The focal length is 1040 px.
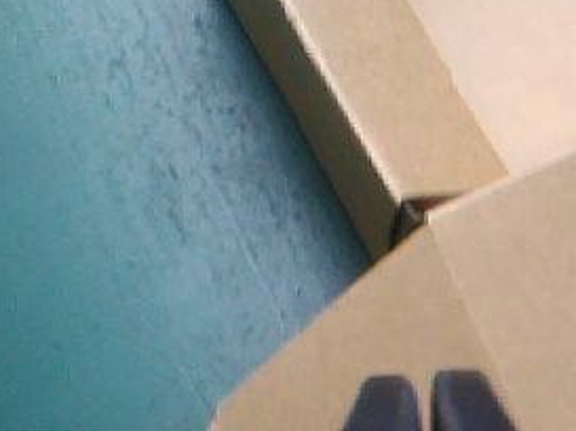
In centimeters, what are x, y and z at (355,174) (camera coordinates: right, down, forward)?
(2.4, -1.5, 37.5)

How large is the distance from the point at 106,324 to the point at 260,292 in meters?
0.062

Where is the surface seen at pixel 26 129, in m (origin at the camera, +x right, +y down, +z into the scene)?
(-0.110, -0.037, 0.460)

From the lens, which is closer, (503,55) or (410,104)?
(410,104)

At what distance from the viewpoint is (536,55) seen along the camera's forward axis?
46.0cm

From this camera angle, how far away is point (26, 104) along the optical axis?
1.522ft

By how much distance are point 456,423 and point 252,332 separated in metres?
0.329

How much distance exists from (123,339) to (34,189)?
0.247 feet

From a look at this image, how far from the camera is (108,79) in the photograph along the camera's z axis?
467mm

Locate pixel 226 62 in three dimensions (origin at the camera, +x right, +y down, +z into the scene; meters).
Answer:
(-0.027, -0.068, 0.468)

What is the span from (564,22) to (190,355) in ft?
0.730

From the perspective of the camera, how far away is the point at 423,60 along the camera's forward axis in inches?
17.03

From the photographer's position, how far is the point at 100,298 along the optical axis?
1.426 ft

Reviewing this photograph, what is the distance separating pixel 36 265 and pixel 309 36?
162 millimetres

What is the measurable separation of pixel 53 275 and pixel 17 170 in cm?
5.0

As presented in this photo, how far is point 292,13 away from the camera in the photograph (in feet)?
1.155

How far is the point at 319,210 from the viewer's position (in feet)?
1.453

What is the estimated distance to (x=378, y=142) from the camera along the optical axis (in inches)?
13.37

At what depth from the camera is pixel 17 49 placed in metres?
0.473

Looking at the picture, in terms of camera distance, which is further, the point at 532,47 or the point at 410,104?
the point at 532,47
